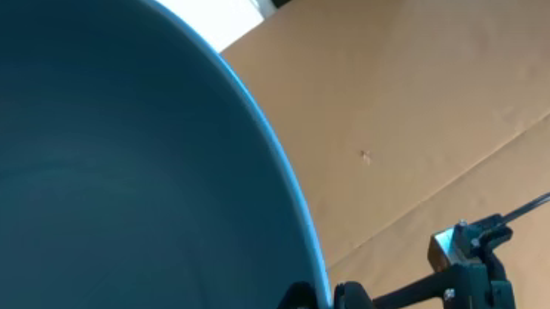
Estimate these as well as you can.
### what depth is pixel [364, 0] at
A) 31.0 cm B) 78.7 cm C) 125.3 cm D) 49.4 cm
B

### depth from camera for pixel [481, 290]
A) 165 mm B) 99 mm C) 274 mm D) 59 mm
C

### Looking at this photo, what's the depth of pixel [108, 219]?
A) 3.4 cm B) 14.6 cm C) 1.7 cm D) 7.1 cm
B

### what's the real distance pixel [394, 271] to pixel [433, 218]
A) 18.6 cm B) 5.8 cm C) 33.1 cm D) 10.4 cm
D

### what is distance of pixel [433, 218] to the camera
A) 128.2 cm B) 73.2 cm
B

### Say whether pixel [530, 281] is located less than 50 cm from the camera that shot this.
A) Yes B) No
B

